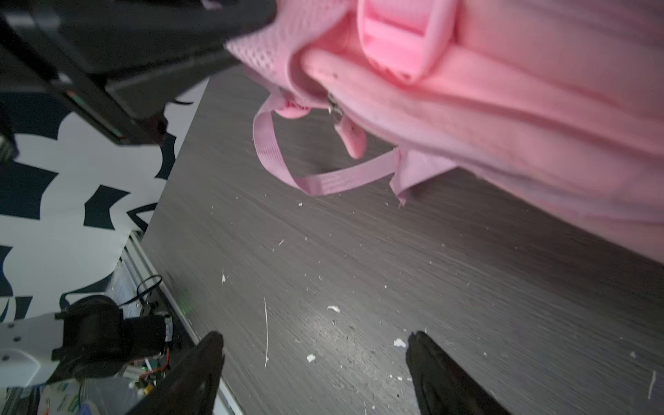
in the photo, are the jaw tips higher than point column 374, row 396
yes
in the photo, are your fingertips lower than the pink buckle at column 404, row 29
yes
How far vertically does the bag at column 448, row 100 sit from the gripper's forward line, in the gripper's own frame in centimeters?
up 8
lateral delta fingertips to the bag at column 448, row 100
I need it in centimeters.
right 4
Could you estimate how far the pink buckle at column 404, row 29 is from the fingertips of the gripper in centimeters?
11
